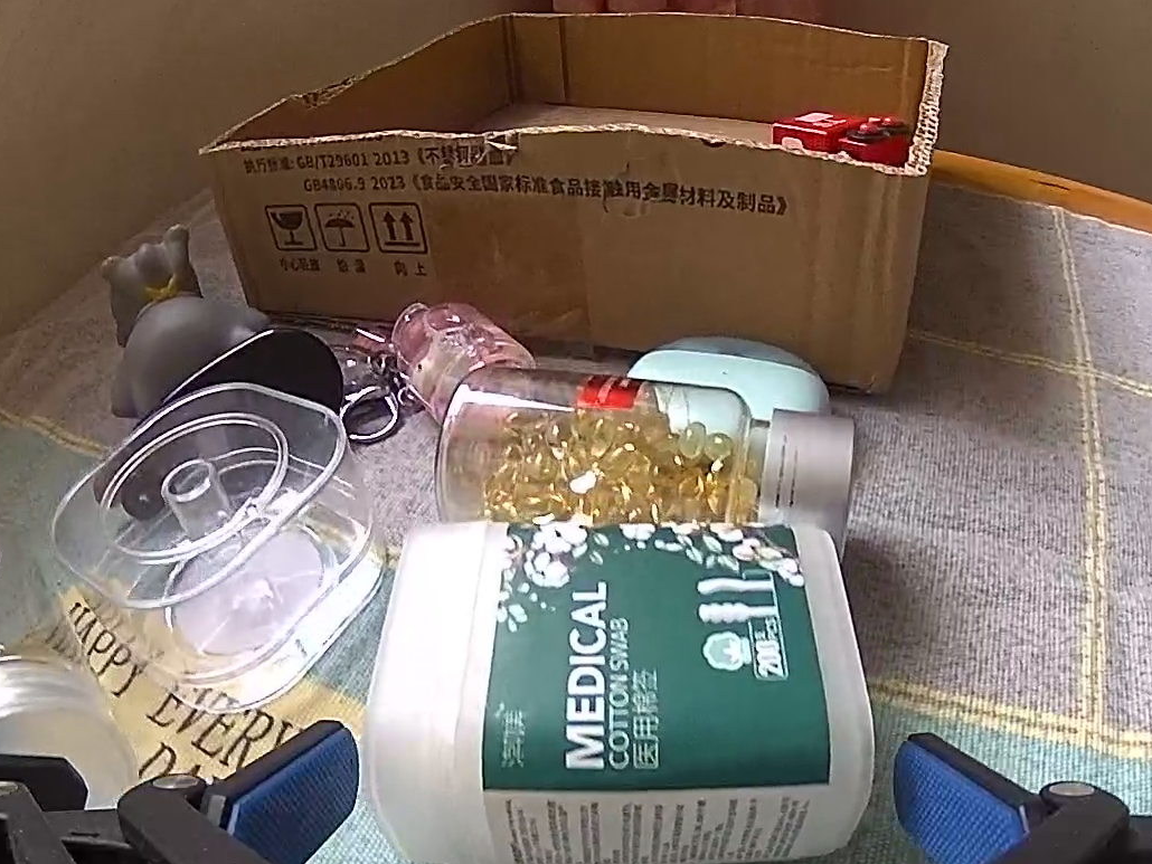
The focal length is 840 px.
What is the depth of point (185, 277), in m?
0.257
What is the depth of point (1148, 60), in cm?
96.2
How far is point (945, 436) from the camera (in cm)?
23.9
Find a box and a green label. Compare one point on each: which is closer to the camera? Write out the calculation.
Box: at (591, 176), depth ≈ 22.6 cm
Green label: at (653, 655), depth ≈ 13.8 cm
Depths: 13.8 < 22.6
Closer: green label
